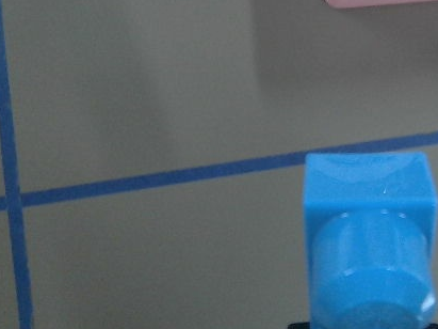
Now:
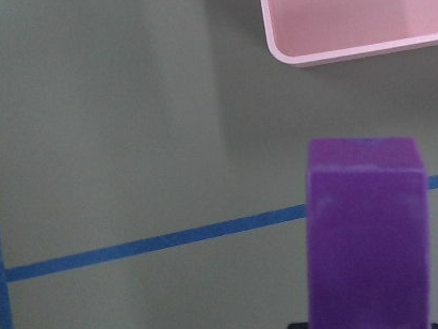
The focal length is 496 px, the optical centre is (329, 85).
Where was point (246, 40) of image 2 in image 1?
out of view
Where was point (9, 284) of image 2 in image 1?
[24, 209]
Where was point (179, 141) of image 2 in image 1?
[211, 74]
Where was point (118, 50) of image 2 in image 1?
out of view
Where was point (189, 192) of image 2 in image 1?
[218, 127]
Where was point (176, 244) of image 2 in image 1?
[202, 178]
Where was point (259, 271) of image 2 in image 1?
[284, 211]
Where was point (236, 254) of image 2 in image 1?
[262, 192]
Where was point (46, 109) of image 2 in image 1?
[73, 30]
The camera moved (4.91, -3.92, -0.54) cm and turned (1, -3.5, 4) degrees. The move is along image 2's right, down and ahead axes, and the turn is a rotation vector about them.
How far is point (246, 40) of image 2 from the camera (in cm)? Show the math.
In image 1: out of view, so can't triangulate
Estimated depth ≈ 38.8 cm
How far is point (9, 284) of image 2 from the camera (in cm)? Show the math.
In image 1: (24, 209)
Lens distortion: small
Without the rotation = (24, 209) rotated by (-1, 3.5, -4) degrees = (72, 233)
Disparity in x = 72 − 9 = 63 px
Pixels from centre = 72 − 329 = -257 px
Depth = (focal length × move right − pixels from centre × move ahead) / disparity = (496 × 4.91 − (-257) × (-0.54)) / 63 = (2435.36 − 138.78) / 63 = 2296.58 / 63 = 36.5 cm
